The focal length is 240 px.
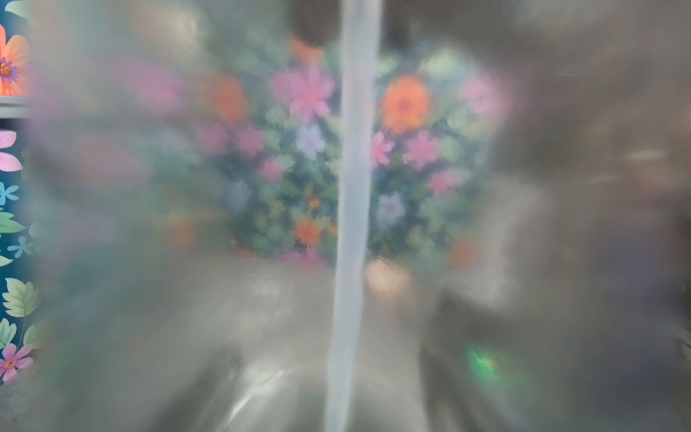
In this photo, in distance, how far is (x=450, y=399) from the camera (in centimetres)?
7.1

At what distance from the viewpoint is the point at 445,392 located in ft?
0.242

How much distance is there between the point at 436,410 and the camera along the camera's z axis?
0.236ft

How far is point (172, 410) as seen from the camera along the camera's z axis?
6.3 centimetres
